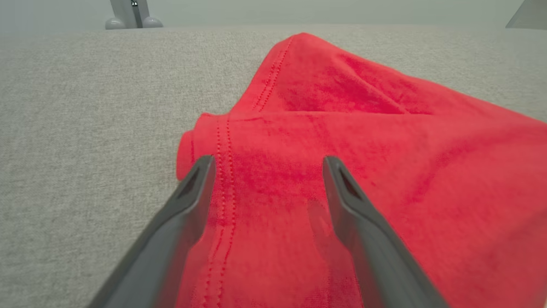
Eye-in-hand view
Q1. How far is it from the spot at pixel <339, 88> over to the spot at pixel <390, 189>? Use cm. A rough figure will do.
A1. About 7 centimetres.

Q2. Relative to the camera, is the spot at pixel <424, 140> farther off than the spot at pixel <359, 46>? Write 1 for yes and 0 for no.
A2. 0

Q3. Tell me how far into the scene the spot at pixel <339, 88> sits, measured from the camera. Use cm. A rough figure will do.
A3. About 17 centimetres.

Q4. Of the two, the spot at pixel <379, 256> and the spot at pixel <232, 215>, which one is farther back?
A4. The spot at pixel <232, 215>.

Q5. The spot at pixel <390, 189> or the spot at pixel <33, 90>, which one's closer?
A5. The spot at pixel <390, 189>.

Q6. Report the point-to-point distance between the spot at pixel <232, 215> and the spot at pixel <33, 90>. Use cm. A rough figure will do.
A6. About 17 centimetres.

